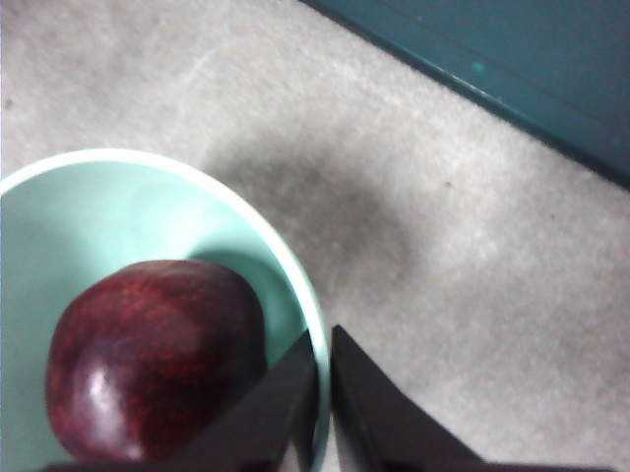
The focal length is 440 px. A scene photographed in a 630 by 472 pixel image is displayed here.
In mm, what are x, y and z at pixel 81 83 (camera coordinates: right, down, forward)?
(-105, -66, 194)

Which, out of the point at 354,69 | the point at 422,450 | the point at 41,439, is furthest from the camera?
the point at 354,69

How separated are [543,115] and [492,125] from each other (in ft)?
0.05

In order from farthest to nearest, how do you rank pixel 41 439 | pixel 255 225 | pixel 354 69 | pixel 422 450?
pixel 354 69 → pixel 41 439 → pixel 255 225 → pixel 422 450

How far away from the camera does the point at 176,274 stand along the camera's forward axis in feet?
0.37

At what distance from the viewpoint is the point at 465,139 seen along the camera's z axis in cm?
15.3

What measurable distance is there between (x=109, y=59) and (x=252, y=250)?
12.0cm

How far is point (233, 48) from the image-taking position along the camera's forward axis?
177 millimetres

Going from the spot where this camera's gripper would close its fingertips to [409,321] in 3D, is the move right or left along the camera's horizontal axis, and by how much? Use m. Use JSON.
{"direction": "right", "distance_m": 0.029}

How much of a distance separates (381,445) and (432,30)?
13.6cm

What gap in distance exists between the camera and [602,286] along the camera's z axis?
14.0 centimetres

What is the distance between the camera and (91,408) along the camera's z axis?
0.315 feet

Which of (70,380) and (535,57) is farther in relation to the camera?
(535,57)

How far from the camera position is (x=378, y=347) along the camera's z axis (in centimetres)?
15.5

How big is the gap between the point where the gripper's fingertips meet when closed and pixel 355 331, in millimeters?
36

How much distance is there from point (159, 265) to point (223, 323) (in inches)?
0.90

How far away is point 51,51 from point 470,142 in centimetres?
18.5

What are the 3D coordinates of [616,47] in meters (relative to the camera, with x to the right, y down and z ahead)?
(0.093, -0.059, 0.140)

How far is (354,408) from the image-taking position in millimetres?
83

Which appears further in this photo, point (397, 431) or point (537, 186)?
point (537, 186)

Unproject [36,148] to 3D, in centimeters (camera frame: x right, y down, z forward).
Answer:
(-12.7, -3.8, 19.7)

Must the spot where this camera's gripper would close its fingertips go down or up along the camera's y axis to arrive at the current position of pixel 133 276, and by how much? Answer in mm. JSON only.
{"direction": "up", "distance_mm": 19}

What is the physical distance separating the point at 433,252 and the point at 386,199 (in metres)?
0.03

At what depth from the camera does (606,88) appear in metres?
0.14

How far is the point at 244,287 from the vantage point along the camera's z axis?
0.13 metres

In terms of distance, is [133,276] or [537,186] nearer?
[133,276]

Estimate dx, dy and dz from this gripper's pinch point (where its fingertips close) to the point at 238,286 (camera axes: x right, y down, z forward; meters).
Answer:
(-0.025, -0.015, 0.001)
